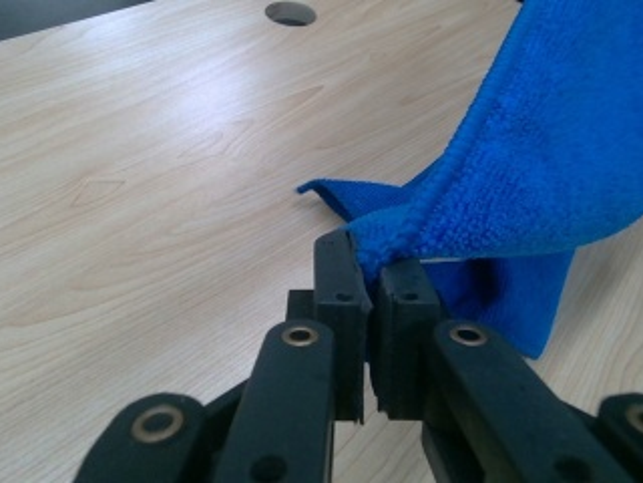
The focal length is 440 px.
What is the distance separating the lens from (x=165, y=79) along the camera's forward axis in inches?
12.76

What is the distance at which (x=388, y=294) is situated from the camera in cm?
8.0

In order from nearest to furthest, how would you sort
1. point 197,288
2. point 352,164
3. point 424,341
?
point 424,341 → point 197,288 → point 352,164

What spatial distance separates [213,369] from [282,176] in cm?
13.0

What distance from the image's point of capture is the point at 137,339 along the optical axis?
0.657ft

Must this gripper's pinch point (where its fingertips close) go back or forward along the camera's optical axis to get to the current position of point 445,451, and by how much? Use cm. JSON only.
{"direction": "back", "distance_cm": 4.5}

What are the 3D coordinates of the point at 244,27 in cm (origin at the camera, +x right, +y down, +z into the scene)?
(-6.9, -19.1, 38.6)

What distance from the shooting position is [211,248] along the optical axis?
237mm

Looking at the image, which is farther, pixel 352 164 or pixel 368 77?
pixel 368 77

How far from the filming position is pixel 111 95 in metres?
0.304

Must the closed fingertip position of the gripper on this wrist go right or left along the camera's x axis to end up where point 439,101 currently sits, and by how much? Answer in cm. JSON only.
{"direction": "right", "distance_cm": 8.7}

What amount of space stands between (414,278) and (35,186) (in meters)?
0.247

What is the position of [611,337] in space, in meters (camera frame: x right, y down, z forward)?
(0.157, 0.052, 0.238)

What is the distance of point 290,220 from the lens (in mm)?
257

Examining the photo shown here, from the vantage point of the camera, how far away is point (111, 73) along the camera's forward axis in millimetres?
320

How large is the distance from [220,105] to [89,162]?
0.323 ft

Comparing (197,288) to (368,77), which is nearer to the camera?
(197,288)

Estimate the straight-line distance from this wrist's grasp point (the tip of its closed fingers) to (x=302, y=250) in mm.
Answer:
133

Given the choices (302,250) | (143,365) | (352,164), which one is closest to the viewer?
(143,365)

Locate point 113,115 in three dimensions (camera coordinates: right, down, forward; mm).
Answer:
(-142, -86, 291)

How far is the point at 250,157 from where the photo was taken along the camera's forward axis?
28.4cm

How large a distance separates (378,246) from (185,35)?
0.345m

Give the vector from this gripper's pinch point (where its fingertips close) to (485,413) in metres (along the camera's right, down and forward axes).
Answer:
(0.012, 0.015, -0.058)

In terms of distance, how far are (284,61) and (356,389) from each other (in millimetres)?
335

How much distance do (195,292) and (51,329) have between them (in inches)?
2.63

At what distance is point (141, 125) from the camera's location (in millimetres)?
289

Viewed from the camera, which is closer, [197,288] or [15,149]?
[197,288]
